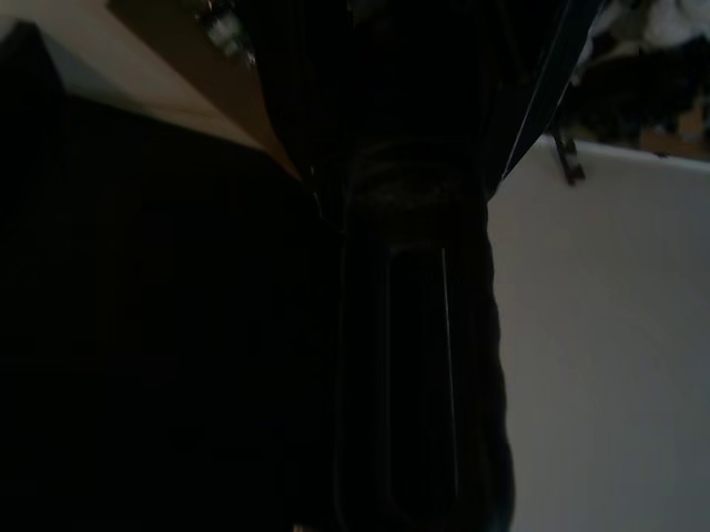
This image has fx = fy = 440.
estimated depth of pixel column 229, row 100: 480mm
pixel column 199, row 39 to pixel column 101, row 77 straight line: 176mm
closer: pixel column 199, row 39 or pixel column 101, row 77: pixel column 199, row 39
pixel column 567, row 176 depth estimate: 541mm
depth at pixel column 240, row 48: 480mm
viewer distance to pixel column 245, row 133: 499mm
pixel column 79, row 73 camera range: 541mm
